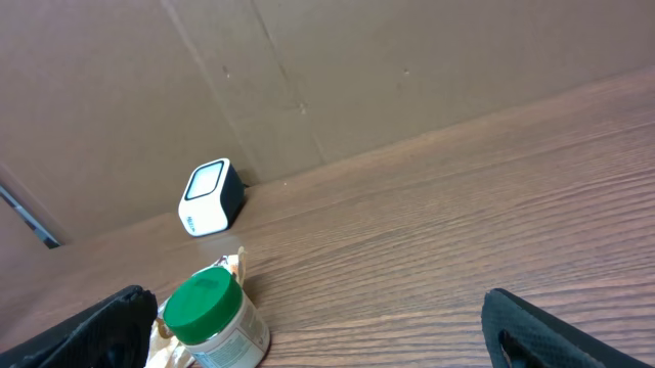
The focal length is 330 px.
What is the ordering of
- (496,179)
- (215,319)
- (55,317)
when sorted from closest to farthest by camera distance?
(215,319), (496,179), (55,317)

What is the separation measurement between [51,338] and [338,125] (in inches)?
22.58

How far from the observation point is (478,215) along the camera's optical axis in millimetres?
364

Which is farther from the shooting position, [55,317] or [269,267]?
[55,317]

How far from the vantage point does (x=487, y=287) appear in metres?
0.283

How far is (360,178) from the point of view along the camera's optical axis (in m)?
0.547

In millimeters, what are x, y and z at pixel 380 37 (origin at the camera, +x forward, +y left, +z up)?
(531, -89, 233)

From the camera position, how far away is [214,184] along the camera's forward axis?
23.02 inches

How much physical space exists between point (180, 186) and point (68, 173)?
0.284 meters

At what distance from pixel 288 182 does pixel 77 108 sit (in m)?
0.466

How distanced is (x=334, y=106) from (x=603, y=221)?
42.0cm

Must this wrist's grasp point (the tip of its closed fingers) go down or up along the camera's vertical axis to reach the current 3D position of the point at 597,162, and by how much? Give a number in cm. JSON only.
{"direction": "up", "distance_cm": 5.8}

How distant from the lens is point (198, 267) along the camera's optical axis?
50.5cm

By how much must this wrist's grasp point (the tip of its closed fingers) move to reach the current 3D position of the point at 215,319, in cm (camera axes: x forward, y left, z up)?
(17.7, 8.9, -7.8)

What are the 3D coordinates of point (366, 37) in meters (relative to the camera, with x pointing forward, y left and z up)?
(0.534, -0.068, 0.235)

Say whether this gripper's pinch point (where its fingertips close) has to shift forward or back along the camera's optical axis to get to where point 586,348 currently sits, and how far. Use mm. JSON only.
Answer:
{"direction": "back", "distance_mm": 32}

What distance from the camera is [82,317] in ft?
0.235

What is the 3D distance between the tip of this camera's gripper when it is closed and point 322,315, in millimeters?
253

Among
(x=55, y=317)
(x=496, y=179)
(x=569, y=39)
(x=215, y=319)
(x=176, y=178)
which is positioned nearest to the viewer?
(x=215, y=319)

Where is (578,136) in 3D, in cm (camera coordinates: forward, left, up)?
(41.5, -32.1, 5.8)

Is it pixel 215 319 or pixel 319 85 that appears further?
pixel 319 85

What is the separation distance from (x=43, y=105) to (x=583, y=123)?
0.968m

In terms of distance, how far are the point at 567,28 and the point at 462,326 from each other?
0.481 metres

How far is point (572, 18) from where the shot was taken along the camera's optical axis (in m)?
0.480

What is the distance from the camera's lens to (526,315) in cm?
7.7

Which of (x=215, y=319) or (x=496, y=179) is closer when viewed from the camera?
(x=215, y=319)

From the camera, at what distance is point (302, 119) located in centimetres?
62.0
